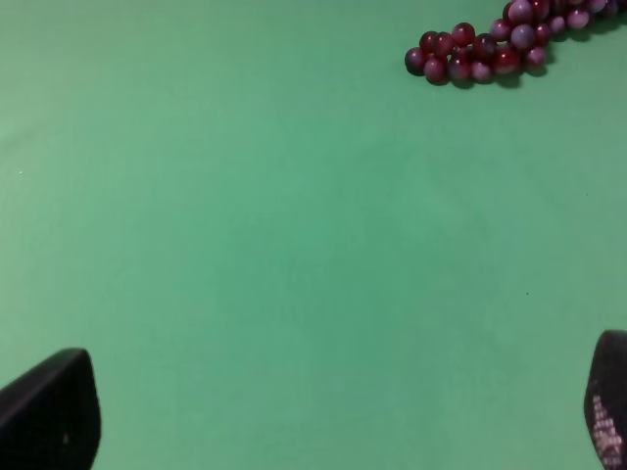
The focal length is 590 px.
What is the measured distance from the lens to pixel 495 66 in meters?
0.481

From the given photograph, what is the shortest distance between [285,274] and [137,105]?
0.189 metres

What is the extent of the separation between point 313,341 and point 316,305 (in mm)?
25

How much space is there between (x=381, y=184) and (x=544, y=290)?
132 millimetres

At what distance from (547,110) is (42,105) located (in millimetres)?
394

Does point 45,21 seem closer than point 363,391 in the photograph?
No

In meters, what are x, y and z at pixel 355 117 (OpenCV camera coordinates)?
(0.028, -0.096, 0.466)

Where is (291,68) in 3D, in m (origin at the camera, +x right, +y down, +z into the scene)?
(-0.023, -0.141, 0.492)

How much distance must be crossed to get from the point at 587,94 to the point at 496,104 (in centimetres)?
7.7

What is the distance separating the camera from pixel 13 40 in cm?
49.7

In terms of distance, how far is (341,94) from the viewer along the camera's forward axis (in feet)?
1.569

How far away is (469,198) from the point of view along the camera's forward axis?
42.8cm

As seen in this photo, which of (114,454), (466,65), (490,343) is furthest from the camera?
(466,65)

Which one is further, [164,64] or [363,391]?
[164,64]

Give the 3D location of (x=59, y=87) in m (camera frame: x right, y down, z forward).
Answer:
(-0.204, -0.119, 0.471)

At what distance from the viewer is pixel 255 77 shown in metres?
0.484

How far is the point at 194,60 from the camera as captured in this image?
492 mm

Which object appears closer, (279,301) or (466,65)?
(279,301)

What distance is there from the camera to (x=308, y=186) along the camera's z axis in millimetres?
429

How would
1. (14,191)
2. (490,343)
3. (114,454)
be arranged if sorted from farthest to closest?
(14,191) → (490,343) → (114,454)

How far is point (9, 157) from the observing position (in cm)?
43.4

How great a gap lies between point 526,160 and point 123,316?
307 millimetres

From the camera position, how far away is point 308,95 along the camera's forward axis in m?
0.476
